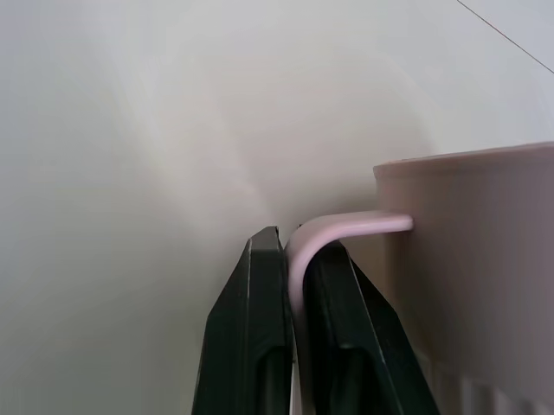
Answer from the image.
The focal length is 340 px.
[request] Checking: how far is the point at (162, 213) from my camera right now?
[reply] 12.0 centimetres
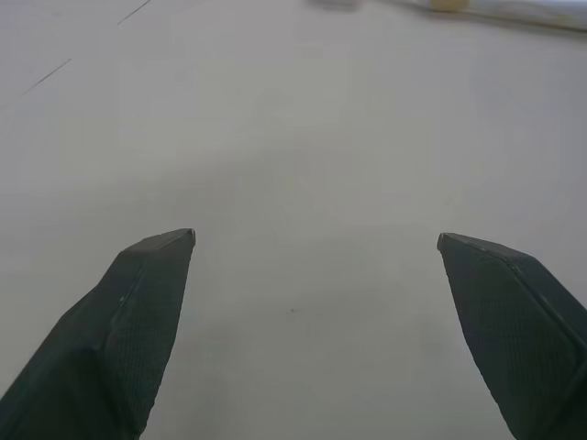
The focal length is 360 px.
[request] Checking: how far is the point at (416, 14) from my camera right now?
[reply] 21.4 centimetres
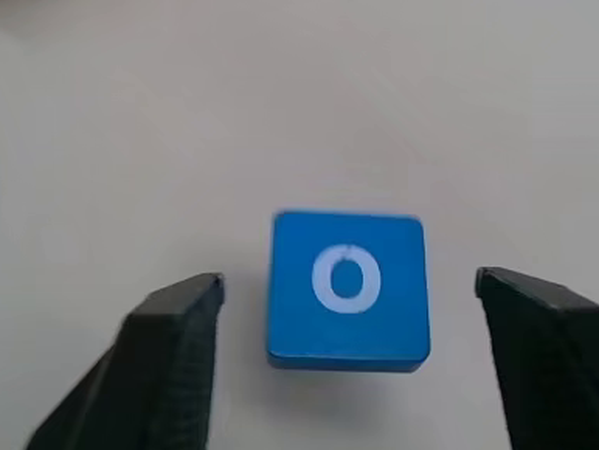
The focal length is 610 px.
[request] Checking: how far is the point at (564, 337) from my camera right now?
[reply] 7.1 centimetres
